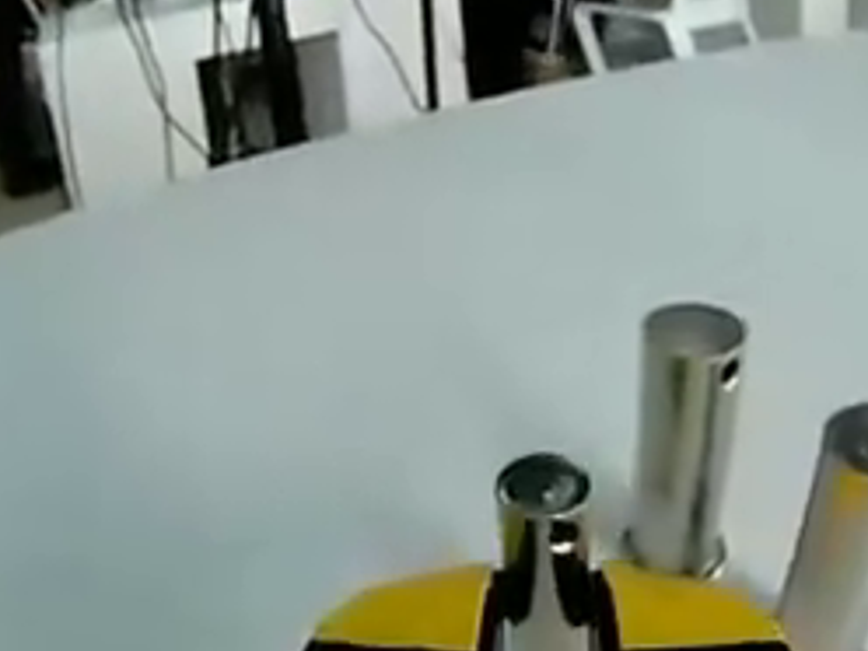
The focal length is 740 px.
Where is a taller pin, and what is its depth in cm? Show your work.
Location: (680, 432)
Opposite edges: (639, 435), (734, 443)
Span in pixels = sqrt((734 - 639)^2 + (443 - 435)^2) = 95 px
Real span ≈ 1.8 cm
Distance from the camera = focal length * real span / span in pixels = 740 * 1.8 / 95 = 14.0 cm
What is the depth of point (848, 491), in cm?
9.7
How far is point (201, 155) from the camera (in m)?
1.764
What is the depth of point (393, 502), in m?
0.182
